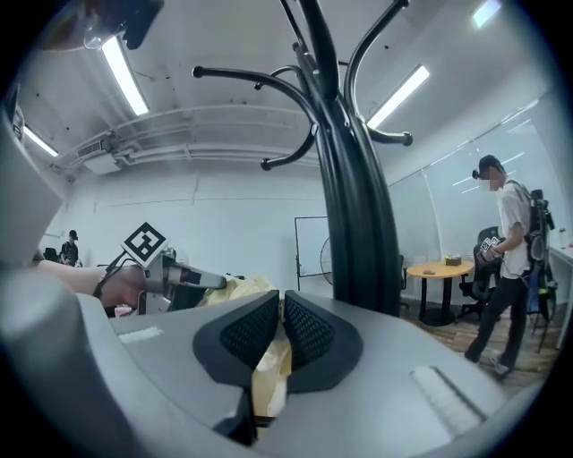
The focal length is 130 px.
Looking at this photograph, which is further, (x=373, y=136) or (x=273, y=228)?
(x=273, y=228)

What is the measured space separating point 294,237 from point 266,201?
0.775 m

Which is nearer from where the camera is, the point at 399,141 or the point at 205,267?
the point at 399,141

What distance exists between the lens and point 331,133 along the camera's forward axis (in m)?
0.104

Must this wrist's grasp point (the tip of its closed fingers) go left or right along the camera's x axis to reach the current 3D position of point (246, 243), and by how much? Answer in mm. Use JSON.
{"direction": "left", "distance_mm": 590}

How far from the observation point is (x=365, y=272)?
8.6 cm

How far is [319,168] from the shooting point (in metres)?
2.755

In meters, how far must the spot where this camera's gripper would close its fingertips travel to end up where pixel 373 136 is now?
0.205

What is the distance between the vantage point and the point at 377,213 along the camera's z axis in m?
0.087

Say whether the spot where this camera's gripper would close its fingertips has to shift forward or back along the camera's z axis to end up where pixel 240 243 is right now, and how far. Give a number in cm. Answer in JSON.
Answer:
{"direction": "forward", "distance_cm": 193.6}

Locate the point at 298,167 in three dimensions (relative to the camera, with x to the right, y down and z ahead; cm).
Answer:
(28.3, -118.3, 262.0)

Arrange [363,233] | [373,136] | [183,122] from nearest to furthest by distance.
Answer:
[363,233] → [373,136] → [183,122]

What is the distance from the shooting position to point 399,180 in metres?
2.146

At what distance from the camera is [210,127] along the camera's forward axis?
73.42 inches

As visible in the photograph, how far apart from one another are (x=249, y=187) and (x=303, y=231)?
1.191 meters

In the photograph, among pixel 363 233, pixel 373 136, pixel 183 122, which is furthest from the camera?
pixel 183 122

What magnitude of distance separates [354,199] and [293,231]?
7.230 ft

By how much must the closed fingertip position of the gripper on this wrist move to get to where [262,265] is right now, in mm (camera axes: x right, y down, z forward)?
(-337, 569, 1956)

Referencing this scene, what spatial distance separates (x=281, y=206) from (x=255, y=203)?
44.9cm

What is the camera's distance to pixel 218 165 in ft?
7.232

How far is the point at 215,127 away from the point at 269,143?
1.042 meters

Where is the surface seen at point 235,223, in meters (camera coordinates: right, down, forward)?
(-0.779, -0.041, 2.087)

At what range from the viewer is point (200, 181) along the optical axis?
2.074 metres

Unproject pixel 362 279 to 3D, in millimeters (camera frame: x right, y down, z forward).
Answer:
(56, 39, 86)

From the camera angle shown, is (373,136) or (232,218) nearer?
(373,136)

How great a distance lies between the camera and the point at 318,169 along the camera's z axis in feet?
8.992

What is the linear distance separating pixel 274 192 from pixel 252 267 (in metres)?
1.315
